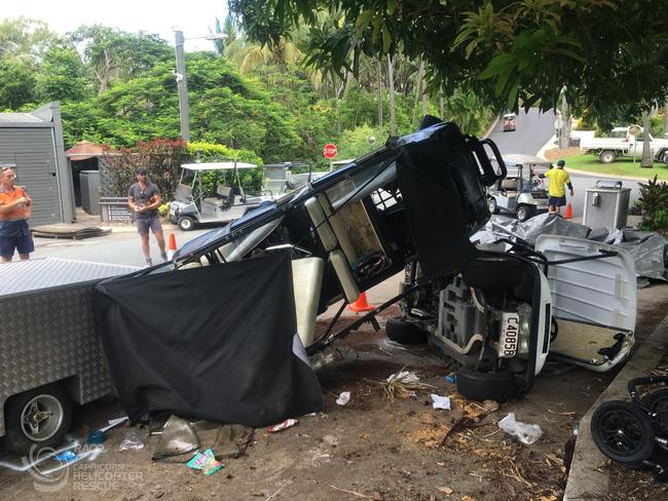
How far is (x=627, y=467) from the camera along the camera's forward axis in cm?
344

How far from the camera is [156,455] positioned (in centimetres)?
428

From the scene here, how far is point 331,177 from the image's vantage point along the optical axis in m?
4.80

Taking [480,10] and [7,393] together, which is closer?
[480,10]

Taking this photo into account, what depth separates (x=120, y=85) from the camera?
3156cm

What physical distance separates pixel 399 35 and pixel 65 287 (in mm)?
3152

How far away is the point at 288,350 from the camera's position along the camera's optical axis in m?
4.63

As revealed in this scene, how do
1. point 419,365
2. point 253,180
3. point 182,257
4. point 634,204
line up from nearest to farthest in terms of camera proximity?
point 182,257 < point 419,365 < point 634,204 < point 253,180

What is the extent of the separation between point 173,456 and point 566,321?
12.0ft

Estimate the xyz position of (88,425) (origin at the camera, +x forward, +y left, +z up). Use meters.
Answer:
(4.86, 1.98, -1.41)

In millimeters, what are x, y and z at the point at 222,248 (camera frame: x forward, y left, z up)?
(5129, 948, 13)

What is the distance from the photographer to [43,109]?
21.1 metres

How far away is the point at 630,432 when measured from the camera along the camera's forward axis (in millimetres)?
3508

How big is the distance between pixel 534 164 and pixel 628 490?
18.8m

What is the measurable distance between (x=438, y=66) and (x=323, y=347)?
8.60 ft

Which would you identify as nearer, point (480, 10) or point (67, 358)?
point (480, 10)

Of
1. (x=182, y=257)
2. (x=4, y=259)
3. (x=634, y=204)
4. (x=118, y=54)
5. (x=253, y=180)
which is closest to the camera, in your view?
(x=182, y=257)

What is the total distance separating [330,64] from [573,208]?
1781 cm

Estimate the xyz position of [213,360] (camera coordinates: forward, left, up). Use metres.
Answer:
(4.59, 0.92, -0.84)

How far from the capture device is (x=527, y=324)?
491cm

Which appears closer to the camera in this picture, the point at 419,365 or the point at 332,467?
the point at 332,467

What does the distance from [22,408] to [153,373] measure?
0.91 m

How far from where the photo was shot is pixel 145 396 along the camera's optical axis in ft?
15.3
